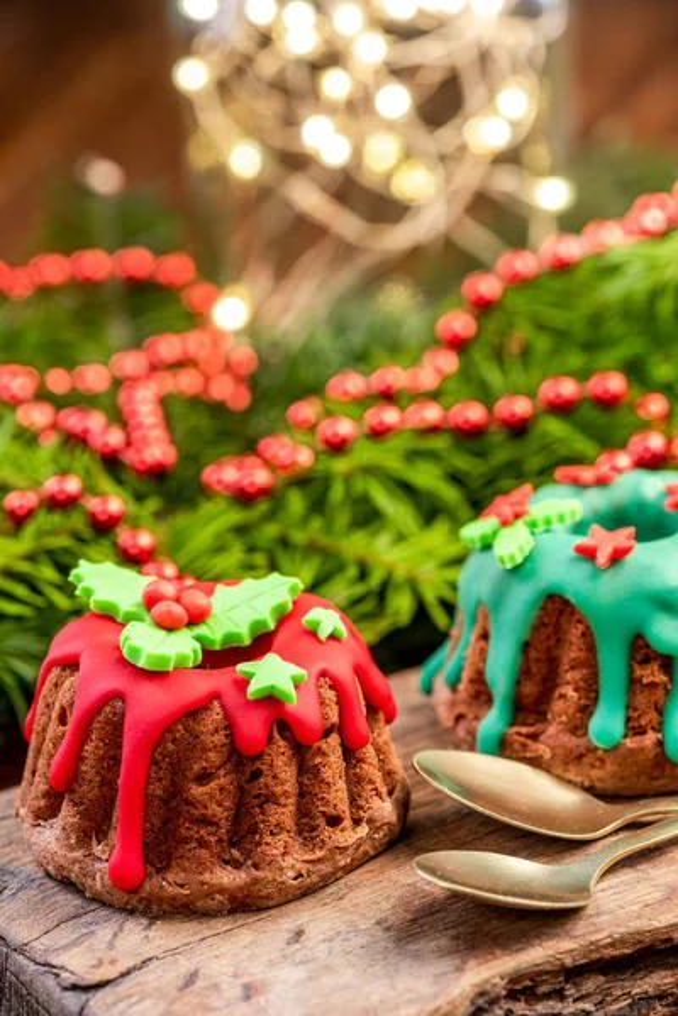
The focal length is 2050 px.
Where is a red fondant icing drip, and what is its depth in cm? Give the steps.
Position in the image: (195, 695)
Edge pixels: (29, 735), (375, 668)
Size in the image = √((375 - 29)² + (735 - 668)²) = 352 px
Physical size ≈ 7.6 cm
Distance = focal length · physical size / size in the image = 2050 · 7.6 / 352 = 44.3 cm
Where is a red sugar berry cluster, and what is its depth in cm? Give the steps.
Position in the image: (175, 605)
Edge pixels: (143, 596), (211, 613)
Size in the image = √((211 - 143)² + (613 - 596)²) = 70 px
Physical size ≈ 1.5 cm
Distance = focal length · physical size / size in the image = 2050 · 1.5 / 70 = 43.9 cm
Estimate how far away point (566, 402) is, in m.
0.567
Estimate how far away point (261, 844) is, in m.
0.438
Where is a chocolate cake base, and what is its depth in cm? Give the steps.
Position in the image: (212, 806)
Edge pixels: (19, 806), (405, 813)
Size in the image = √((405 - 19)² + (813 - 806)²) = 386 px
Physical size ≈ 8.3 cm
Distance = focal length · physical size / size in the image = 2050 · 8.3 / 386 = 44.1 cm
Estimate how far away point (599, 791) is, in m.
0.476
